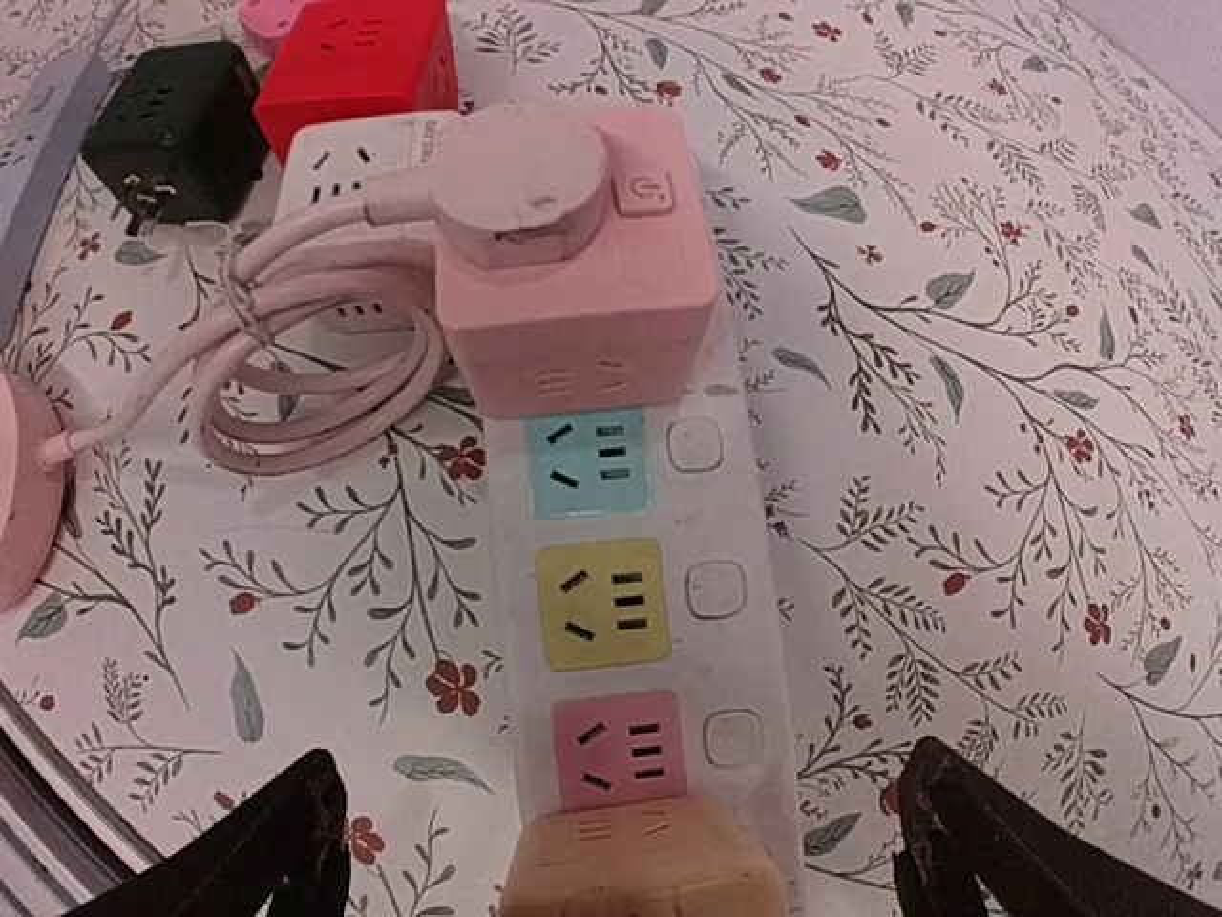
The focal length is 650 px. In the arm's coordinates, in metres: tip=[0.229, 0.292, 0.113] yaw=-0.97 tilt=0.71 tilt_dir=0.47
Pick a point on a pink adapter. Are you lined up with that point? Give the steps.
Pink adapter: pixel (596, 329)
Where the gripper would land if it went straight down: (589, 728)
Gap right in the picture ≈ -0.001 m
Gap up in the picture ≈ 0.088 m
Picture right, in the arm's axes = (cos(yaw), sin(yaw)) = (cos(-0.97), sin(-0.97)) = (0.565, -0.825)
Picture up, in the arm's axes = (-sin(yaw), cos(yaw)) = (0.825, 0.565)
Move = gap right × picture right + gap up × picture up = -0.001 × (0.565, -0.825) + 0.088 × (0.825, 0.565) = (0.072, 0.051) m
Goal = tip + move = (0.229, 0.292) + (0.072, 0.051) = (0.301, 0.343) m
Length of the move = √(0.072² + 0.051²) = 0.088 m
Lined up (within 0.02 m)? 0.088 ≥ 0.02, so no
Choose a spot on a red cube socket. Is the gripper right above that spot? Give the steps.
Red cube socket: pixel (358, 58)
Where the gripper would land if it went straight down: (589, 728)
Gap right in the picture ≈ -0.080 m
Gap up in the picture ≈ 0.205 m
Picture right, in the arm's axes = (cos(yaw), sin(yaw)) = (cos(-0.97), sin(-0.97)) = (0.565, -0.825)
Picture up, in the arm's axes = (-sin(yaw), cos(yaw)) = (0.825, 0.565)
Move = gap right × picture right + gap up × picture up = -0.080 × (0.565, -0.825) + 0.205 × (0.825, 0.565) = (0.124, 0.182) m
Goal = tip + move = (0.229, 0.292) + (0.124, 0.182) = (0.353, 0.474) m
Length of the move = √(0.124² + 0.182²) = 0.220 m
Lined up (within 0.02 m)? 0.220 ≥ 0.02, so no
